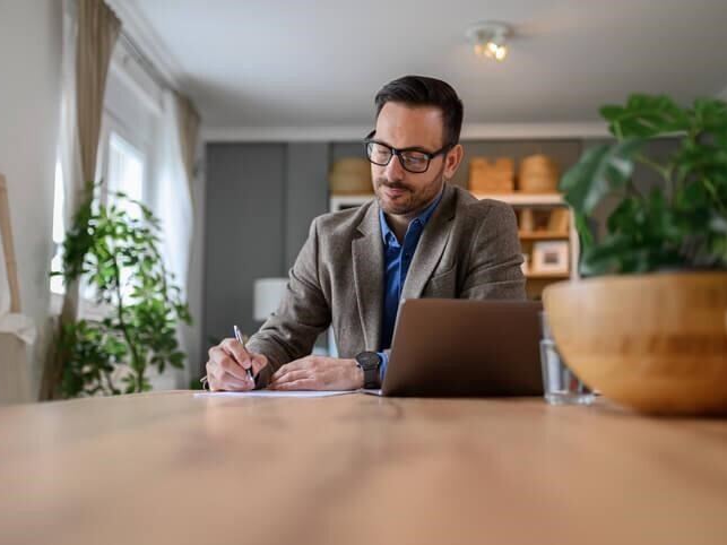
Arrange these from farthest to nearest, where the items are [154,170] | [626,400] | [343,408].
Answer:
[154,170]
[343,408]
[626,400]

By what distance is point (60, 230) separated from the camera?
3897mm

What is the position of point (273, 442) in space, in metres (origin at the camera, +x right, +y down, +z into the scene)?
(-0.05, 0.10, 0.48)

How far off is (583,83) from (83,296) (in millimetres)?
3464

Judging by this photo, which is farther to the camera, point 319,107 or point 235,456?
point 319,107

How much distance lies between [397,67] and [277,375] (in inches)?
152

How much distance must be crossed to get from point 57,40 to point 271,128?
9.22 ft

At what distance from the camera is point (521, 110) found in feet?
19.5

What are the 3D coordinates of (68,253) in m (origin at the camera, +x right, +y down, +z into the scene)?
(-1.34, -0.08, 3.61)

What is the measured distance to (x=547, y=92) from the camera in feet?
18.0

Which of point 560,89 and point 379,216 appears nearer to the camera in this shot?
point 379,216

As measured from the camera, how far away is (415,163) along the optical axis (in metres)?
2.13

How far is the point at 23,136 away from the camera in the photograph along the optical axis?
11.2 ft

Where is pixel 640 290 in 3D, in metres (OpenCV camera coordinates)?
(0.19, 0.01, 0.55)

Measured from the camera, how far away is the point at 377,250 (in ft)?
6.78

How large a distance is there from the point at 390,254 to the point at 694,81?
4.08 meters

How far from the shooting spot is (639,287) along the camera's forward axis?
0.55 meters

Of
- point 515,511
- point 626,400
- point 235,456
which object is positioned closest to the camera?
point 515,511

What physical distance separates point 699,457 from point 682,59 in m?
5.08

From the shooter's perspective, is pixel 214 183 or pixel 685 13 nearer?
pixel 685 13

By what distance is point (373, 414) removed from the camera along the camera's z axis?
734 millimetres

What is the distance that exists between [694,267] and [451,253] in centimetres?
143

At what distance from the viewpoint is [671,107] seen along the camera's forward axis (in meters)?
0.65
